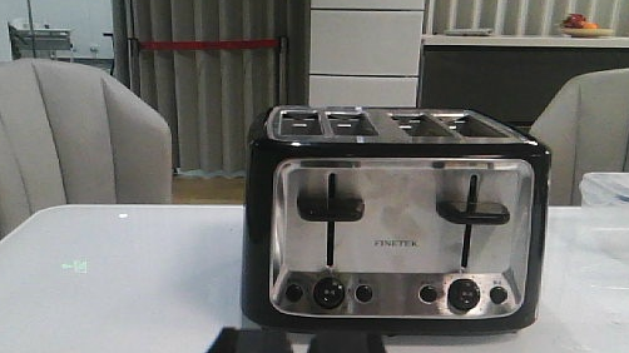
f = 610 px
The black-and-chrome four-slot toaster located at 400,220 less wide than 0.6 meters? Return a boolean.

True

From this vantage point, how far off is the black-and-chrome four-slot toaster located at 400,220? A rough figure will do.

20 inches.

